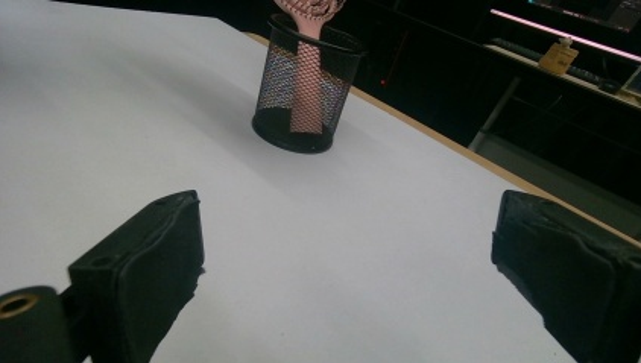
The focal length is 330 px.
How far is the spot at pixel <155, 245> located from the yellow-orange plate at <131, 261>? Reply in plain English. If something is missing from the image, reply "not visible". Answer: not visible
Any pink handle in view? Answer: Yes.
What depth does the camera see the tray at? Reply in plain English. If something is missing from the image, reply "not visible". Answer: not visible
